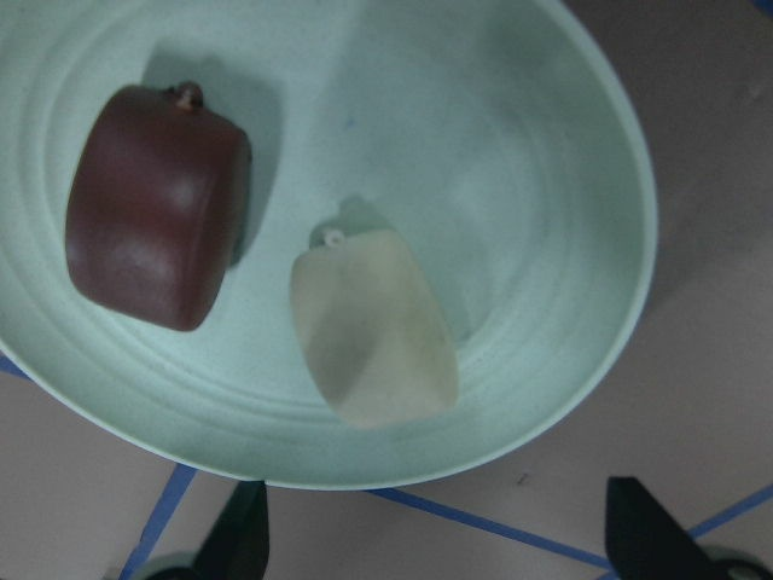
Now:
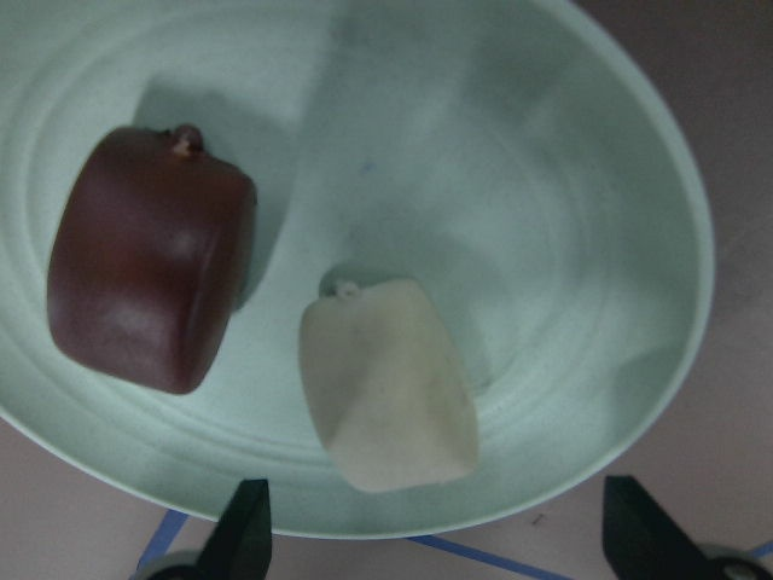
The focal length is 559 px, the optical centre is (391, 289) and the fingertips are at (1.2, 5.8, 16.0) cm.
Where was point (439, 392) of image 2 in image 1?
[416, 323]
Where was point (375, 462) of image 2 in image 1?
[359, 388]
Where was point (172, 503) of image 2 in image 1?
[179, 456]
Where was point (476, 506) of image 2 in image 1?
[459, 455]
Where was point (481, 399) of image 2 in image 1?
[462, 351]
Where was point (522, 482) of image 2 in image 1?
[501, 429]
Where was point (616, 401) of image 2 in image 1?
[583, 344]
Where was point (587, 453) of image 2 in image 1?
[559, 396]
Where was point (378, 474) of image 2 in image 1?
[363, 404]
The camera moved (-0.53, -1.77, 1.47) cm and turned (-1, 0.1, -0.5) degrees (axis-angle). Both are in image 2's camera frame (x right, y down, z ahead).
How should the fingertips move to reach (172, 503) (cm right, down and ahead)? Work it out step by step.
Match in image 1: (179, 456)
Lens distortion: small
With the camera's turn undone = (179, 456) rotated by (1, -0.1, 0.5) degrees = (178, 444)
Parallax in y = 444 - 503 = -59 px
Pixels from centre = 444 - 289 = 155 px
Depth = (focal length · move down - pixels from centre · move ahead) / parallax = (559 · (-1.77) - 155 · 1.47) / (-59) = (-989.43 - 227.85) / (-59) = -1217.28 / (-59) = 20.6 cm
Right of the camera = (x - centre x) · depth / focal length = (172 - 391) · 20.6 / 559 = -8.1 cm
Down from the camera = (y - centre y) · depth / focal length = (503 - 289) · 20.6 / 559 = 7.9 cm
From the fingertips = (right, down, depth) - fingertips = (-8.1, 7.9, 20.6) - (1.2, 5.8, 16.0) = (-9.3, 2.1, 4.6) cm
If I closed now, would that point be between the fingertips? no
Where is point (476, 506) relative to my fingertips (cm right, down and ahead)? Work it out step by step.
Match in image 1: (459, 455)
Lens distortion: small
With the camera's turn undone = (459, 455) rotated by (1, -0.1, 0.5) degrees = (456, 445)
Parallax in y = 445 - 506 = -61 px
Pixels from centre = 445 - 289 = 156 px
Depth = (focal length · move down - pixels from centre · move ahead) / parallax = (559 · (-1.77) - 156 · 1.47) / (-61) = (-989.43 - 229.32) / (-61) = -1218.75 / (-61) = 20.0 cm
Right of the camera = (x - centre x) · depth / focal length = (476 - 391) · 20.0 / 559 = 3.0 cm
Down from the camera = (y - centre y) · depth / focal length = (506 - 289) · 20.0 / 559 = 7.8 cm
From the fingertips = (right, down, depth) - fingertips = (3.0, 7.8, 20.0) - (1.2, 5.8, 16.0) = (1.8, 2.0, 4.0) cm
If I closed now, would that point be between the fingertips? no
